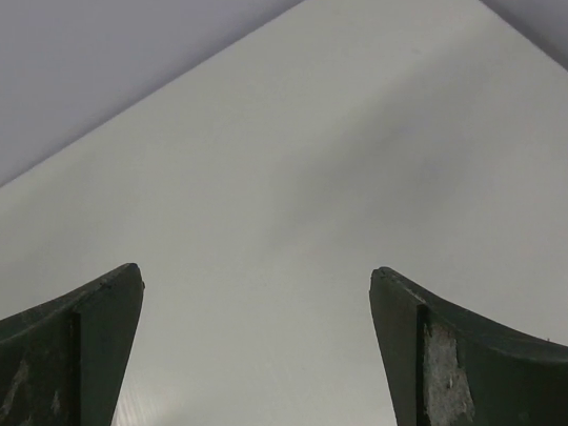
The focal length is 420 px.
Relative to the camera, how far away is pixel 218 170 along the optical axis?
440mm

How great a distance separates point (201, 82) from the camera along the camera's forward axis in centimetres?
49.5

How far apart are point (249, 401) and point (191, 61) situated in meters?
0.40

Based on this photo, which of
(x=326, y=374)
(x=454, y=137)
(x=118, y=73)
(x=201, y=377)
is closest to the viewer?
(x=326, y=374)

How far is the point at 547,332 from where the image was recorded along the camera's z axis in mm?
309

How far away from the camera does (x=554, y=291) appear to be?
31.9 cm

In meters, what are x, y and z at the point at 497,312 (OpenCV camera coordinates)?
(0.166, 0.078, 0.323)

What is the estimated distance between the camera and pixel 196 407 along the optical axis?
34.7 centimetres

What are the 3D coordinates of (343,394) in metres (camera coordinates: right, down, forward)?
(0.047, 0.144, 0.325)

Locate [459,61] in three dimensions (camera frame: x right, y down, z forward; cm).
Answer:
(17.6, -15.2, 42.3)

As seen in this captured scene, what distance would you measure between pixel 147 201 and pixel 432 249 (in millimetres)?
293

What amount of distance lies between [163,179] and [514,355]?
42.6 cm

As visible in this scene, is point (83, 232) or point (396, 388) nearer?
point (396, 388)

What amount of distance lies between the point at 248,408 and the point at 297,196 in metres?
0.20

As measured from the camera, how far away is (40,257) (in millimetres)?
452

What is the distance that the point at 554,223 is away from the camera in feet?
1.11

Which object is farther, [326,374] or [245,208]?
[245,208]

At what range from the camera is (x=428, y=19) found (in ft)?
1.49

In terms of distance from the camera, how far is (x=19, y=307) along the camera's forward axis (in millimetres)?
432

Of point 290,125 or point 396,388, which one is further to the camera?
point 290,125

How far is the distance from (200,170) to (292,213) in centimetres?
11.8

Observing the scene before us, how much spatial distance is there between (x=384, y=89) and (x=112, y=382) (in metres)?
0.39

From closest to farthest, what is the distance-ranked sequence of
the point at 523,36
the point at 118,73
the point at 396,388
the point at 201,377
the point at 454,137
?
1. the point at 396,388
2. the point at 201,377
3. the point at 454,137
4. the point at 523,36
5. the point at 118,73
